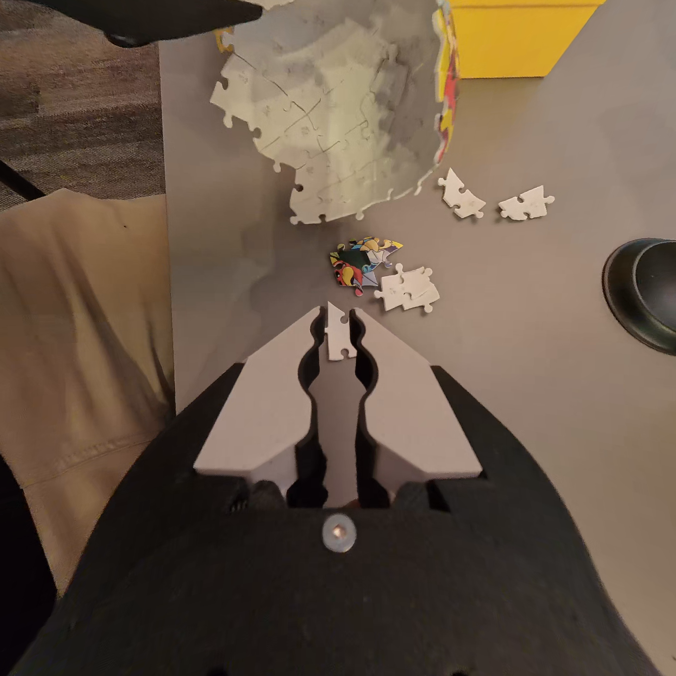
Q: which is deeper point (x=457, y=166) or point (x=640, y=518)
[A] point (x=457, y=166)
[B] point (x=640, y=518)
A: A
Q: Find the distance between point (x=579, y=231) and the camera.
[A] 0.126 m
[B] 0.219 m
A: B
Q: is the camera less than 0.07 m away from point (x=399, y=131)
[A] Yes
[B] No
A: B
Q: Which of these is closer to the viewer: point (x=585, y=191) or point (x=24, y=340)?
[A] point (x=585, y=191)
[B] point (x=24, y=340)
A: B
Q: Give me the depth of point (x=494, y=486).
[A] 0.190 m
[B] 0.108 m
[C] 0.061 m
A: C
